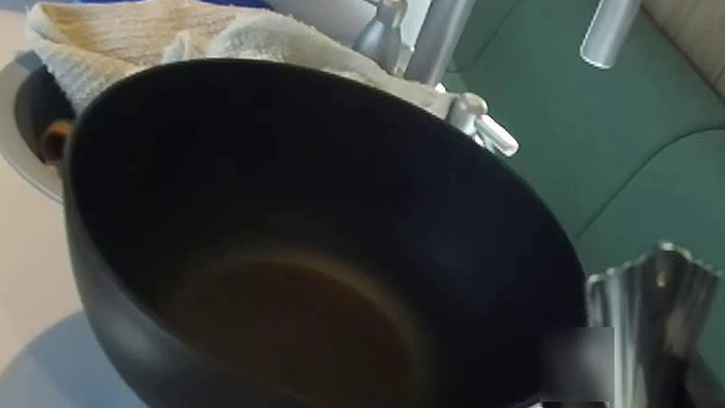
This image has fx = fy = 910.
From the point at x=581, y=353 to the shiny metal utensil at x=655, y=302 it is 0.016m.
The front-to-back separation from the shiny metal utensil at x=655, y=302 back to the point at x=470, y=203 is 0.204m.
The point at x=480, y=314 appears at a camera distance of 0.332m.
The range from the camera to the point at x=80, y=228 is 0.241m.
